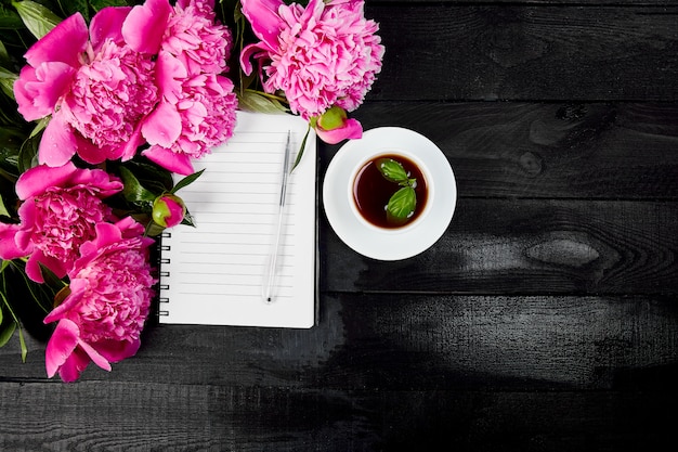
Along the viewing direction, how far away is the pink peony flower seen at (x=103, y=301)? Answer in centimetres. Answer: ~69 cm
From the camera, how far is the white saucer seen at (x=374, y=235)? Answer in centimetres. Answer: ~85 cm
camera to the white ceramic cup seen at (x=394, y=154) distance pls
Answer in centimetres. Answer: ~85 cm
What depth does the camera see the lined notebook page seen at (x=244, y=233) at? Answer in centimetres. Answer: ~86 cm
Range to the spiral binding seen at (x=164, y=274)? Answer in centimetres. Answer: ~86 cm
Work out how far point (x=344, y=294) is from the camera's viewpoint. Answer in centimetres. Answer: ~88 cm
What's the length of the vector from the silver pen seen at (x=277, y=232) to point (x=513, y=41)? Answer in centimetres. Answer: ~30 cm
